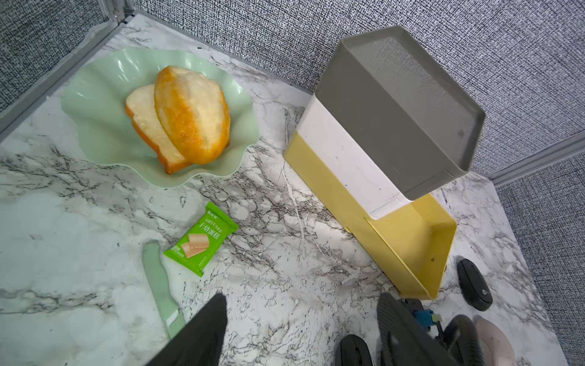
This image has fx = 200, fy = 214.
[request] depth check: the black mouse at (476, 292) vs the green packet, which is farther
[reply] Of the black mouse at (476, 292) and the green packet, the one with the larger depth is the black mouse.
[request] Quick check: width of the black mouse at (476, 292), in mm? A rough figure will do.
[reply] From the image, the width of the black mouse at (476, 292) is estimated at 56 mm.
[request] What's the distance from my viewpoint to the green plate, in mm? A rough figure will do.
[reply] The green plate appears at a camera distance of 275 mm.
